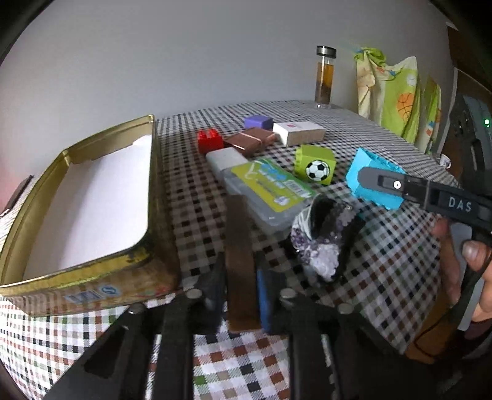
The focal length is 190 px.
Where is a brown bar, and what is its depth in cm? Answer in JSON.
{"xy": [243, 318], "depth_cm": 8.7}
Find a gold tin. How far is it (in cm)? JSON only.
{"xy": [144, 271], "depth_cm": 8.6}
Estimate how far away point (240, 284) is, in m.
0.101
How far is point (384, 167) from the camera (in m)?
0.130
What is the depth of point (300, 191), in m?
0.145
